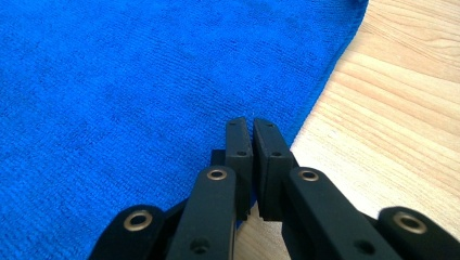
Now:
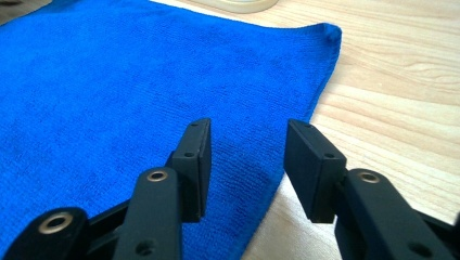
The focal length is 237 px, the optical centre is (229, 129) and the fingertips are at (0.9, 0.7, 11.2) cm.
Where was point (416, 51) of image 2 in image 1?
[439, 26]
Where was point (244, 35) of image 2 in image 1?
out of view
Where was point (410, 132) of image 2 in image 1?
[425, 109]
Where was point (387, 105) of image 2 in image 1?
[404, 80]
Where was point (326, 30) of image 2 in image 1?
out of view
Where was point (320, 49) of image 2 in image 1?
[342, 11]
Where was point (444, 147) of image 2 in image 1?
[457, 127]
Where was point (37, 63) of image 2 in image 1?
out of view
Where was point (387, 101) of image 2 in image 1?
[405, 75]
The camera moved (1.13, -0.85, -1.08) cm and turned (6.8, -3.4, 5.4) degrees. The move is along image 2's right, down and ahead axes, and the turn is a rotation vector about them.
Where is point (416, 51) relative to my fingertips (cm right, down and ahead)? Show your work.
Same point in image 1: (439, 26)
Lens distortion: small
Corrected for the turn = (439, 26) rotated by (-6.8, 3.4, -5.4) degrees = (445, 34)
Parallax in x = 445 - 416 = 29 px
Pixels from centre = 445 - 229 = 216 px
Depth = (focal length · move right - pixels from centre · move ahead) / parallax = (237 · 1.13 - 216 · (-1.08)) / 29 = (267.81 - (-233.28)) / 29 = 501.09 / 29 = 17.3 cm
Right of the camera ≈ 13.8 cm
Down from the camera ≈ -5.8 cm
Offset = (right, down, depth) - fingertips = (13.8, -5.8, 17.3) - (0.9, 0.7, 11.2) = (12.9, -6.5, 6.1) cm
Would the fingertips close on that exact spot? no
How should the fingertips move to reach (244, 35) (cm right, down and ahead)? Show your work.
Same point in image 1: out of view, so can't triangulate
Depth by eye ≈ 19.7 cm
Right of the camera = (x - centre x) · depth / focal length = (244 - 229) · 19.7 / 237 = 1.2 cm
Down from the camera = (y - centre y) · depth / focal length = (35 - 129) · 19.7 / 237 = -7.8 cm
Offset = (right, down, depth) - fingertips = (1.2, -7.8, 19.7) - (0.9, 0.7, 11.2) = (0.3, -8.5, 8.5) cm
Would the fingertips close on that exact spot? no
